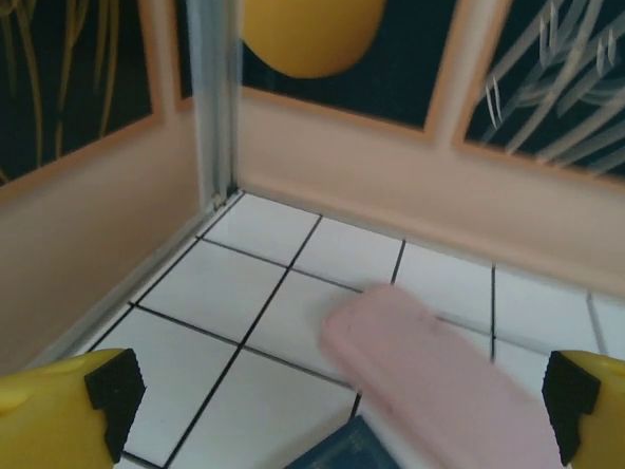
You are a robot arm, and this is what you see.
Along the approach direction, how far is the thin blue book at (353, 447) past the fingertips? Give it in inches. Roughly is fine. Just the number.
4
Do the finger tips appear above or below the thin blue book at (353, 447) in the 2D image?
above
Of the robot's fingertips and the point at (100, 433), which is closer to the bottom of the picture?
the point at (100, 433)
